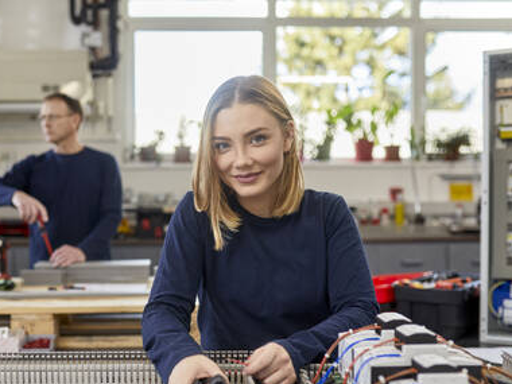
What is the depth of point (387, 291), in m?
2.238
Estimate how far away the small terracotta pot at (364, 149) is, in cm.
468.8
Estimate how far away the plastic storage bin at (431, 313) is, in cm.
216.2
